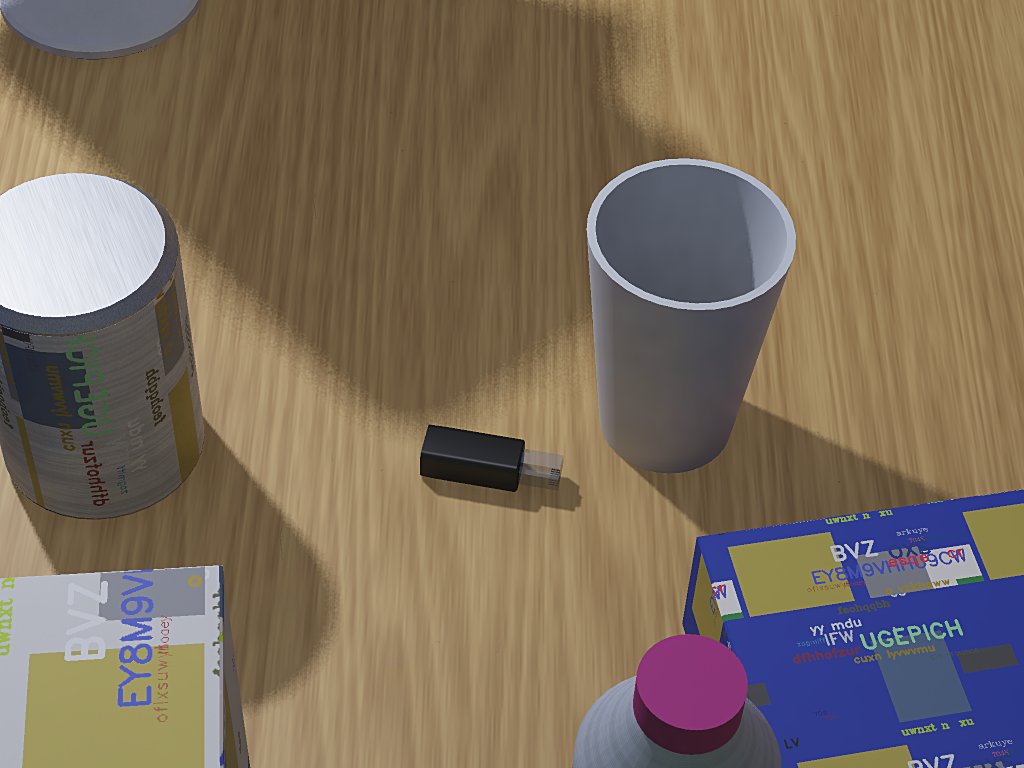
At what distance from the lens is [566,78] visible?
2.997 ft

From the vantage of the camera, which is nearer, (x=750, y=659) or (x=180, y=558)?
(x=750, y=659)

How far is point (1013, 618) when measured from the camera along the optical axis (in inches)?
26.52

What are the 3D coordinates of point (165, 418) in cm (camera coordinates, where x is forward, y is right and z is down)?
(72.7, -12.2, 1.2)

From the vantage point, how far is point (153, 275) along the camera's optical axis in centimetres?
68.4

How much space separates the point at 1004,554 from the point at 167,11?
0.452 m

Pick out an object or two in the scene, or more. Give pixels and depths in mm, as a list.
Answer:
- can (94, 348): 680 mm

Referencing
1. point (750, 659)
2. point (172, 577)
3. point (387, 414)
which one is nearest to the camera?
point (172, 577)

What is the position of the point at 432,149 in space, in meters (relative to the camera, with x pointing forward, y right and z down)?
(0.882, -0.034, -0.100)

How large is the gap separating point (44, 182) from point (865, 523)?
11.89 inches

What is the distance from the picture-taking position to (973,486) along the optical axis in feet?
2.545

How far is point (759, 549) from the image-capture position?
688mm

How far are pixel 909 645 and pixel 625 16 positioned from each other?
0.380 meters

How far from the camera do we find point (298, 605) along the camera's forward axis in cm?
73.3

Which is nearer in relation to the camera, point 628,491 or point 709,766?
point 709,766

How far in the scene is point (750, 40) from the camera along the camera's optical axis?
3.062 ft

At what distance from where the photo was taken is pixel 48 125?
0.885 metres

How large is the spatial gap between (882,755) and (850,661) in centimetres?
3.4
